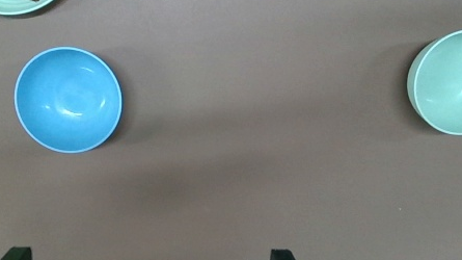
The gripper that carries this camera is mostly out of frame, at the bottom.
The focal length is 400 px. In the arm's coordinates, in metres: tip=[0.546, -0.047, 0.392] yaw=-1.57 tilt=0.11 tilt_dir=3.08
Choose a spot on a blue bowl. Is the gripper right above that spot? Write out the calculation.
Blue bowl: pixel (68, 96)
Spot straight below the gripper: (173, 94)
Error right in the picture ~ -0.142 m
Error up in the picture ~ 0.003 m
Picture right, in the arm's axes = (cos(yaw), sin(yaw)) = (cos(-1.57), sin(-1.57)) = (0.001, -1.000)
Picture up, in the arm's axes = (-sin(yaw), cos(yaw)) = (1.000, 0.001)
Move = error right * picture right + error up * picture up = -0.142 * (0.001, -1.000) + 0.003 * (1.000, 0.001) = (0.003, 0.142) m
Target = tip + move = (0.546, -0.047) + (0.003, 0.142) = (0.549, 0.095) m
Length of the move = sqrt(0.003**2 + 0.142**2) = 0.142 m
Lined up (within 0.02 m)? 0.142 >= 0.02, so no
